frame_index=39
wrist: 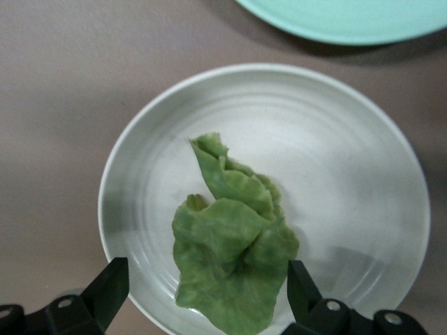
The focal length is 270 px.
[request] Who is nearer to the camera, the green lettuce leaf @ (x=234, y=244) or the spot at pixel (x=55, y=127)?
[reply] the green lettuce leaf @ (x=234, y=244)
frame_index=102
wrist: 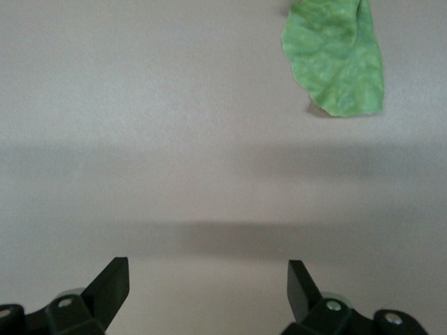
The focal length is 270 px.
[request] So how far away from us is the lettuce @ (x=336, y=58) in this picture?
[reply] 21.7 centimetres
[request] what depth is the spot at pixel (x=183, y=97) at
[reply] 23.5 centimetres
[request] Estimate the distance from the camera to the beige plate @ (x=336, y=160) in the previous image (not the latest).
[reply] 16.4 centimetres
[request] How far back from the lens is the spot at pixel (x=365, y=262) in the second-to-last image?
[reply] 17.6 centimetres
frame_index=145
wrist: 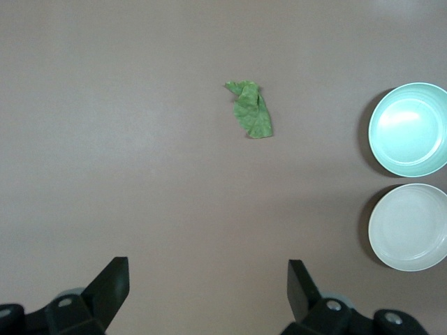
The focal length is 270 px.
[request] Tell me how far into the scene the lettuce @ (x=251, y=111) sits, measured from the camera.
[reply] 58.2 centimetres
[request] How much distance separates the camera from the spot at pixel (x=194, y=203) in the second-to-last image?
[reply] 24.8 centimetres
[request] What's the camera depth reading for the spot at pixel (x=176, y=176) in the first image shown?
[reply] 18.0 centimetres
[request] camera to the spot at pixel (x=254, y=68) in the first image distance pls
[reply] 13.7 centimetres
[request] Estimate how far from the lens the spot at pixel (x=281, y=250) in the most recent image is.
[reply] 61.9 centimetres
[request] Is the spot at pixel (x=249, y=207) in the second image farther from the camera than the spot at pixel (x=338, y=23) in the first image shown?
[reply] yes
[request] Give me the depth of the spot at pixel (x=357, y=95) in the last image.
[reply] 58.5 centimetres
